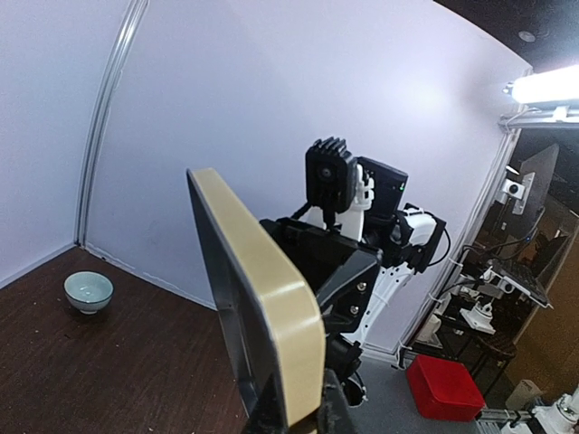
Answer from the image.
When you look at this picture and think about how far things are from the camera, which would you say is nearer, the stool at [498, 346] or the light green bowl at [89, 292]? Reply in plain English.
Going with the light green bowl.
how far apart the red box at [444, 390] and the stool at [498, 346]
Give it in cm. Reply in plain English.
That's roughly 113.7 cm.
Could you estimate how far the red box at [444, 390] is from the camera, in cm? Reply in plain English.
61.6 cm from the camera.
